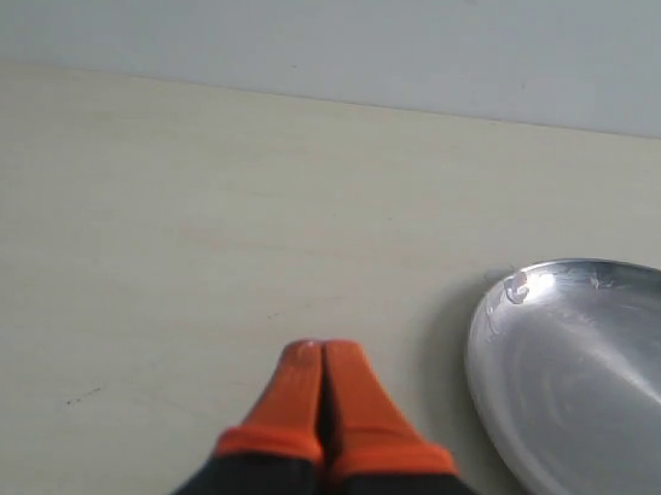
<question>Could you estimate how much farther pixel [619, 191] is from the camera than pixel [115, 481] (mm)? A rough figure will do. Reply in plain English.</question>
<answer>Depth difference is 290mm.</answer>
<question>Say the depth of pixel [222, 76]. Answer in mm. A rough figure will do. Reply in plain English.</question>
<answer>643mm from the camera.</answer>
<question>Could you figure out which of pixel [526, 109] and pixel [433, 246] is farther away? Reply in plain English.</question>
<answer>It's pixel [526, 109].</answer>
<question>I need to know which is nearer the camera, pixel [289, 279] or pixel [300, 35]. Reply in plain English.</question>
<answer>Pixel [289, 279], I think.</answer>
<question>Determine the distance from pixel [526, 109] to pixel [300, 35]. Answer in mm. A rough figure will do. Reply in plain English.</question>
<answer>Looks like 262mm.</answer>
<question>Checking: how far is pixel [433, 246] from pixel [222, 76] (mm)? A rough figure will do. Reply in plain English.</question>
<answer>approx 330mm</answer>
